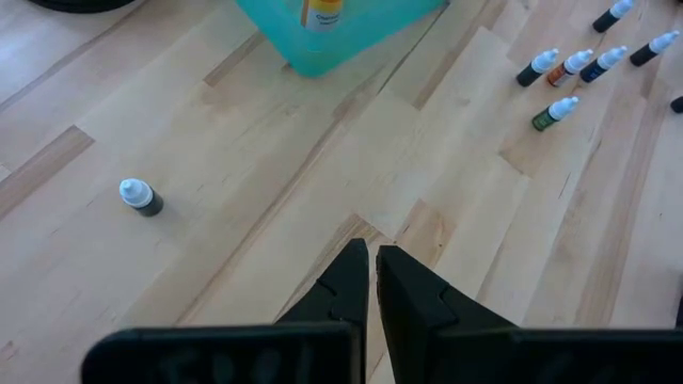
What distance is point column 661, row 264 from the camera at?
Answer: 0.347 m.
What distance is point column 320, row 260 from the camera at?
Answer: 0.278 m.
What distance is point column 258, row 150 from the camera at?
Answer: 0.296 m.
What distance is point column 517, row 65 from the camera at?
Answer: 0.392 m.
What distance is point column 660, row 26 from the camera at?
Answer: 0.473 m.
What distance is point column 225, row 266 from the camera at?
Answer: 0.262 m.
